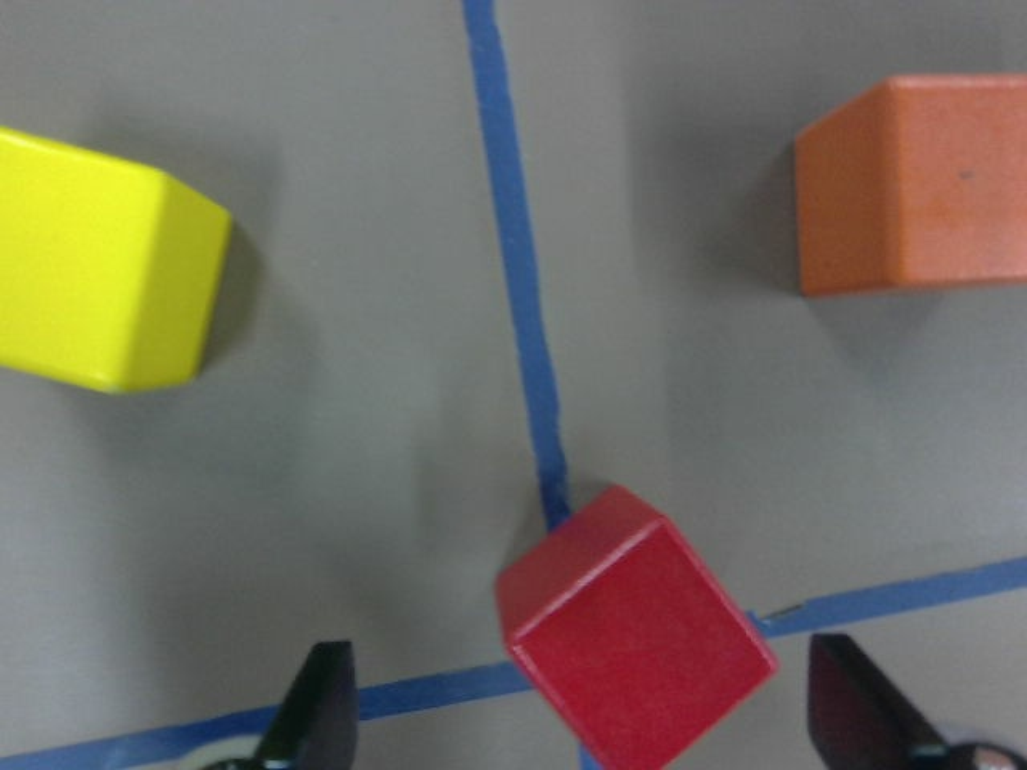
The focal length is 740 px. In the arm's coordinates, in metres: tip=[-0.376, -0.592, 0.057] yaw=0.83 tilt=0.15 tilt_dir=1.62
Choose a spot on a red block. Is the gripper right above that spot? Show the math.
Red block: at (626, 632)
Where the gripper would land: (566, 636)
Error right in the image ≈ 0.015 m
Error up in the image ≈ 0.000 m
Image right, in the arm's axes = (cos(yaw), sin(yaw)) = (cos(0.83), sin(0.83)) = (0.675, 0.738)
Image up, in the arm's axes = (-sin(yaw), cos(yaw)) = (-0.738, 0.675)
Move = error right × image right + error up × image up = 0.015 × (0.675, 0.738) + 0.000 × (-0.738, 0.675) = (0.010, 0.011) m
New position = tip + move = (-0.376, -0.592) + (0.010, 0.011) = (-0.366, -0.581) m
Length of the move = √(0.010² + 0.011²) = 0.015 m
Lined up (within 0.02 m)? 0.015 < 0.02, so yes
